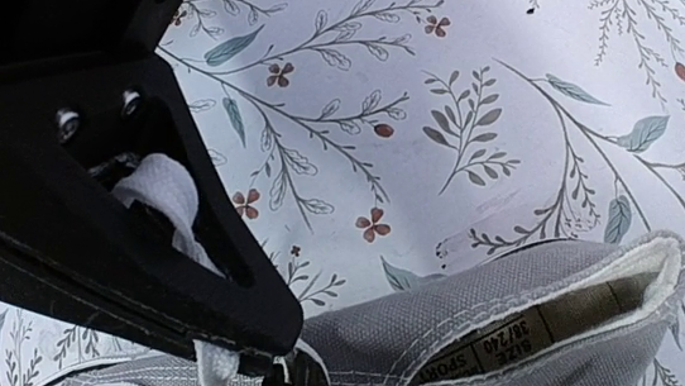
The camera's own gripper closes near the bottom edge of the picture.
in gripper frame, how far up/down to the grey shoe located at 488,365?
Down by 2.1 centimeters

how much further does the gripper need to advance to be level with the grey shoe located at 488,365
1.5 centimeters

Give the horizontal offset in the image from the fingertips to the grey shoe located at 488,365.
Right by 6.1 centimeters

